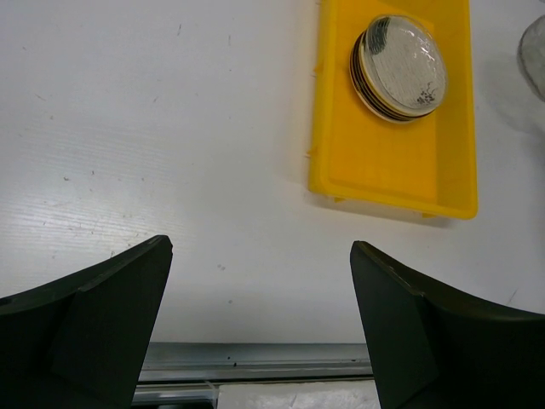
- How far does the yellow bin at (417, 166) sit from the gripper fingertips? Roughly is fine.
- 434 mm
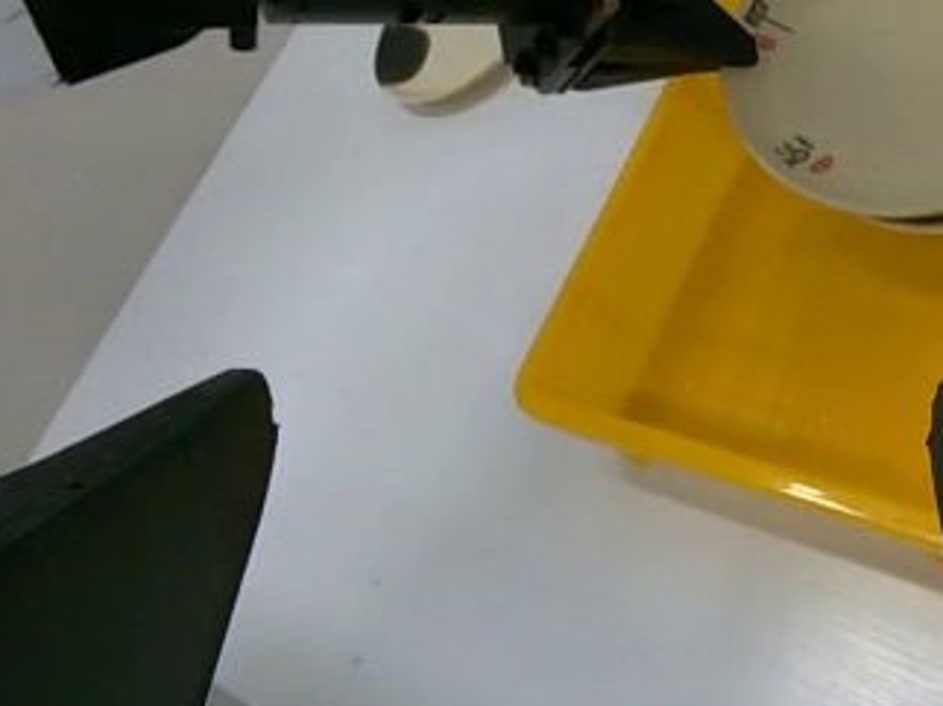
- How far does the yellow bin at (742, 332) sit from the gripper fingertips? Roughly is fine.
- 401 mm
